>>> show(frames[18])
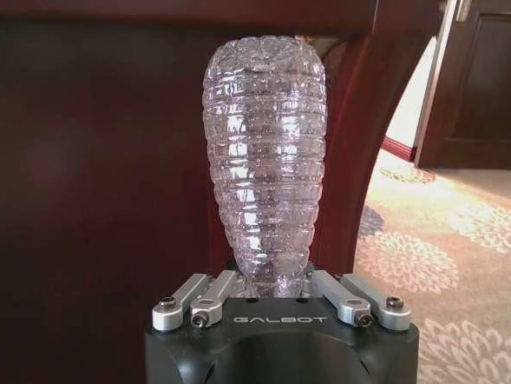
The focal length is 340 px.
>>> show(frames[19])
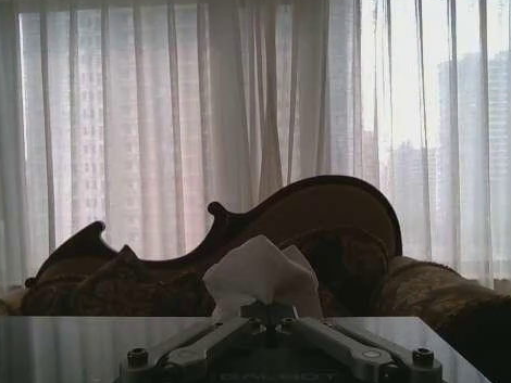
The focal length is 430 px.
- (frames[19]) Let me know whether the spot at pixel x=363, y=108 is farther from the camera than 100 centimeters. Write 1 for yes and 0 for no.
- 1
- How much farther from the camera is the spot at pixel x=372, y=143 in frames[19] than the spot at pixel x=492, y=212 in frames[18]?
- 100 centimeters
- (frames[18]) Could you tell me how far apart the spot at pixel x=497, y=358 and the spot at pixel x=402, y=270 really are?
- 33 centimeters
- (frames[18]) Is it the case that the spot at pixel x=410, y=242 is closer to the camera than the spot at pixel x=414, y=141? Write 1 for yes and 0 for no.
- 1
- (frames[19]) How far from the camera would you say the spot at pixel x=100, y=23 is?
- 249 centimeters
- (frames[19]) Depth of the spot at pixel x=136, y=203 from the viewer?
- 246 centimeters
